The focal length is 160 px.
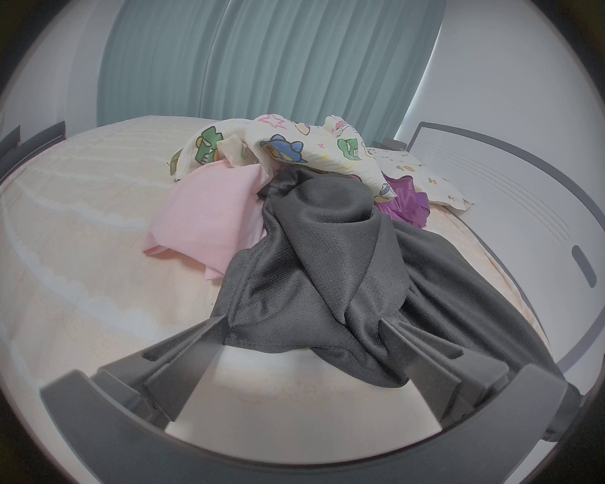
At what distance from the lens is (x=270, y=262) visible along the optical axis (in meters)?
0.10

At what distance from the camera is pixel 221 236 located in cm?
8.8

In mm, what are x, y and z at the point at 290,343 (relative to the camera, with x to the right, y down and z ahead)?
(-6, 52, 75)

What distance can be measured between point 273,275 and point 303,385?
0.06 meters

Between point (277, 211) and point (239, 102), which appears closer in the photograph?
point (277, 211)

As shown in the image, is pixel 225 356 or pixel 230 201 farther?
pixel 230 201

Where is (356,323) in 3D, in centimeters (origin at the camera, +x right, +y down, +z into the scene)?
(3.0, 4.4, 7.9)

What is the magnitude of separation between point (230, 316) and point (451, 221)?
0.81 m

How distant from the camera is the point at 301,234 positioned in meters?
0.10

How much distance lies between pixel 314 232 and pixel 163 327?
3.92 inches

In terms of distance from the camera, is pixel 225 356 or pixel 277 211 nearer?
pixel 225 356

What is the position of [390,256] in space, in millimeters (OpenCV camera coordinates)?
(61, 10, 103)

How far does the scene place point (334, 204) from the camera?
0.12 m

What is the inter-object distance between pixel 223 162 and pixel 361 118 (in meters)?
1.53

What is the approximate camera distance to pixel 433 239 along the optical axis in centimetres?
13.7

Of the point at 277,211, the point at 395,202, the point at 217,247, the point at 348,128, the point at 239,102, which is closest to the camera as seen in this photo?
the point at 217,247

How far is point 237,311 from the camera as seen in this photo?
80 mm

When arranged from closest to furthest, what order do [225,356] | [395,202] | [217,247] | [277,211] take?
1. [225,356]
2. [217,247]
3. [277,211]
4. [395,202]

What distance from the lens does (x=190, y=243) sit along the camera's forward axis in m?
0.08

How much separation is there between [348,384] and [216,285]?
0.10 meters

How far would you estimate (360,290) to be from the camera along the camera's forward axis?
0.09 metres

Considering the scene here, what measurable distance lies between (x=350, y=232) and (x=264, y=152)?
9.7 centimetres

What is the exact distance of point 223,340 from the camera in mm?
71
